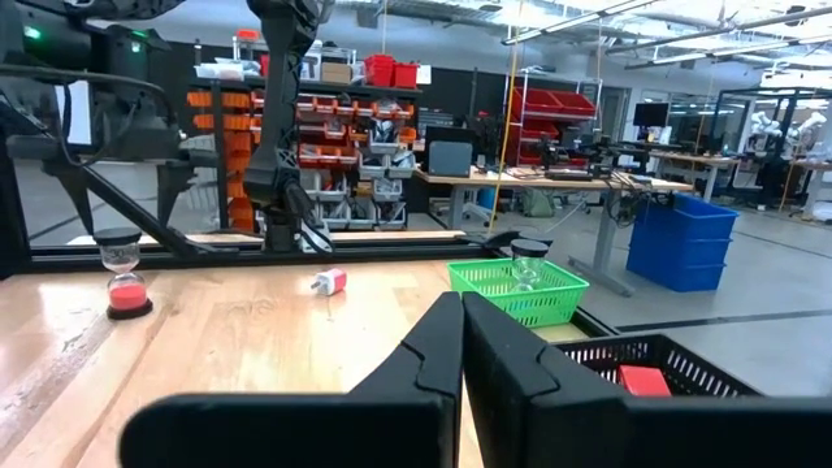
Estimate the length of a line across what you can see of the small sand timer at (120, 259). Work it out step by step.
Real size ~ 10.6 cm
Edges: (116, 227), (130, 317)
Size in pixels = sqrt((130 - 116)**2 + (317 - 227)**2) = 91 px
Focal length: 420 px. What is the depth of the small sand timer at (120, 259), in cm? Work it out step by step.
Distance = focal length * real size / size in pixels = 420 * 10.6 / 91 = 48.9 cm
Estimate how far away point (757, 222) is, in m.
5.057
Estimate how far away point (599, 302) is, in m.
2.686
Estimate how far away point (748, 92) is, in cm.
493.3
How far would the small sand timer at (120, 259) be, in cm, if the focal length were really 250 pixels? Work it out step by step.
Distance = focal length * real size / size in pixels = 250 * 10.6 / 91 = 29.1 cm
